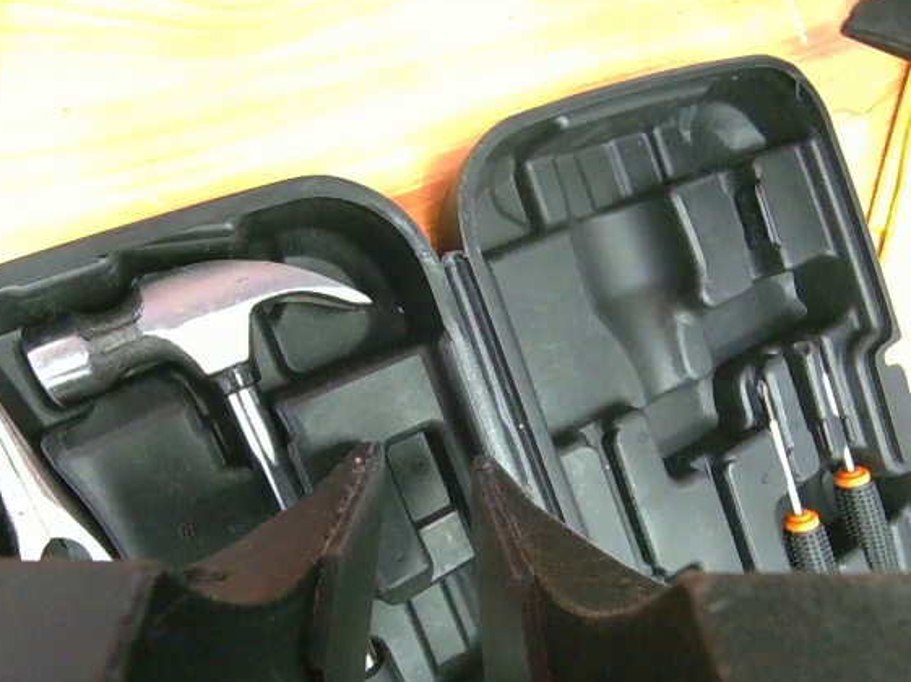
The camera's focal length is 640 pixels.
If the robot exchanged the positions of the hammer at (184, 315) and the small screwdriver at (809, 546), would the hammer at (184, 315) appear on the right or left of the small screwdriver at (809, 546)? Answer in JSON.

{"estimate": "right"}

Is a leftward sweep from the image centre the one that risks meeting the small screwdriver at (809, 546)? Answer in JSON.

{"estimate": "no"}

Which border of the image, left or right, is farther from the case at (656, 237)? Answer in JSON.

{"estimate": "left"}

If the camera had to face the hammer at (184, 315) squarely, which way would it rotate, left or right? Answer in JSON.

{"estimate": "left"}

A robot must accept the correct claim about distance to the camera. Which does it accept: the small screwdriver at (809, 546) is nearer or the hammer at (184, 315) is nearer? Answer in JSON.

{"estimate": "the hammer is nearer"}

